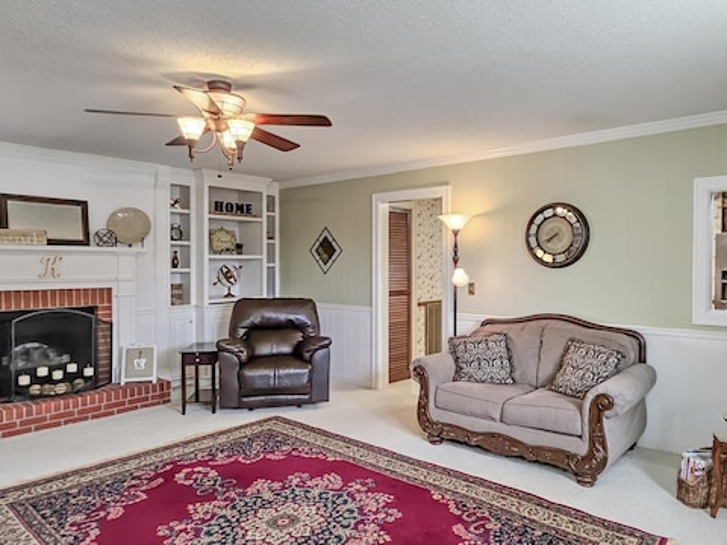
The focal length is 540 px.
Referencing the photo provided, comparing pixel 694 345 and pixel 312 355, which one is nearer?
pixel 694 345

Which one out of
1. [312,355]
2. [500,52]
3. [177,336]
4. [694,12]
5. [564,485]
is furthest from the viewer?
[177,336]

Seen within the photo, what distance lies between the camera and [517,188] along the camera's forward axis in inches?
188

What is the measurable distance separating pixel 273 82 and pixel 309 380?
9.54ft

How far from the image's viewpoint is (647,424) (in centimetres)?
403

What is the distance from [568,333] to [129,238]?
4415 millimetres

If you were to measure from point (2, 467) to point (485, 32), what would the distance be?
4172 millimetres

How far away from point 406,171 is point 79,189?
328 centimetres

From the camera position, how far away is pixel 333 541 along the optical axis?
274cm

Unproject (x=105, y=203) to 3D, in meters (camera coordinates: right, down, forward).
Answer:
(-2.63, -0.71, 5.65)

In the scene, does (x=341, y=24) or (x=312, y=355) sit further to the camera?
(x=312, y=355)

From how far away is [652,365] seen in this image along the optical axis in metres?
4.01

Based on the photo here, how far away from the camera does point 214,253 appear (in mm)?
6544

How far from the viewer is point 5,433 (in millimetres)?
4507

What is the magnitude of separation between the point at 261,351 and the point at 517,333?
2.51 metres

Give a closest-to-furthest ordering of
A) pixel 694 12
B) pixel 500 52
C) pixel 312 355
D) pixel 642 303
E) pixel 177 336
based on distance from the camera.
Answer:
pixel 694 12 → pixel 500 52 → pixel 642 303 → pixel 312 355 → pixel 177 336

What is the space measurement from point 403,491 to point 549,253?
2.40 meters

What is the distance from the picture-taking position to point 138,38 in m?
2.60

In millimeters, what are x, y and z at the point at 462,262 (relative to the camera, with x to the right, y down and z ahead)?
(976, -96, 5191)

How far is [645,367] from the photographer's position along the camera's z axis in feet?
12.7

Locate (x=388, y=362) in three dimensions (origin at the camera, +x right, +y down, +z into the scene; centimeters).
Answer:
(30, 105, 622)

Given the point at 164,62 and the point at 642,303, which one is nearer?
the point at 164,62

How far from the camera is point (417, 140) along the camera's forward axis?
15.0ft
